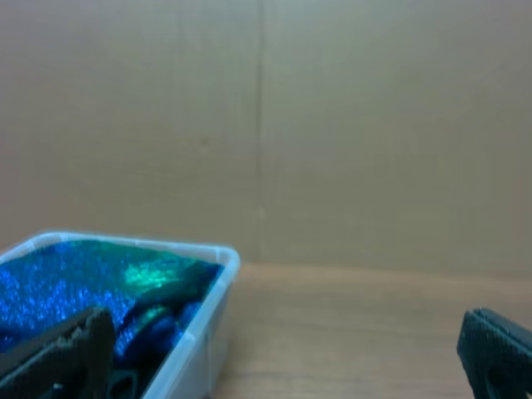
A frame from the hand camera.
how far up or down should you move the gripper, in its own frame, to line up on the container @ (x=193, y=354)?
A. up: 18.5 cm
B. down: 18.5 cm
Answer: B.
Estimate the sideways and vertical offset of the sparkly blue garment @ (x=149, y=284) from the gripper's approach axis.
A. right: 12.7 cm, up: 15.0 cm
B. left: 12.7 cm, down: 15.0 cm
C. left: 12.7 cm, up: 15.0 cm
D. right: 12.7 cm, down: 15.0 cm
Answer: B.
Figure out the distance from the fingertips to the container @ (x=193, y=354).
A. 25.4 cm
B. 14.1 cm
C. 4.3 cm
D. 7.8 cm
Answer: A.
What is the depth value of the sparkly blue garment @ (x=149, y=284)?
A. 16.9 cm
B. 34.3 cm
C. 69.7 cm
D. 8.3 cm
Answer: B.
